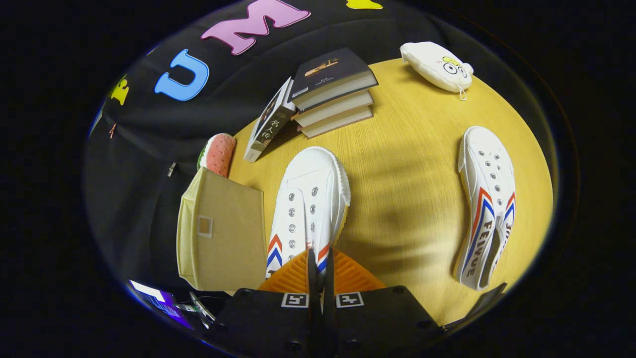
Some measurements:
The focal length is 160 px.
Distance of point (411, 158) from camera < 60 centimetres?
[A] No [B] Yes
B
How far from the camera would you say point (388, 294) is?
[A] 6.0 centimetres [B] 13.3 centimetres
A
Is point (395, 243) at a shallower depth than point (335, 281)?
[A] Yes [B] No
B
Work out how far point (213, 122) is from the camera's viewpoint.
[A] 35.7 centimetres [B] 70.6 centimetres
B
What's the distance between point (213, 122) and point (395, 243)?
[A] 210.8 centimetres [B] 101.4 centimetres
B
i need the depth for point (370, 259)
[A] 63.5 centimetres [B] 22.0 centimetres [C] 12.9 centimetres [D] 37.3 centimetres
B
Report the depth value at point (230, 159).
[A] 131.9 centimetres [B] 64.9 centimetres
B
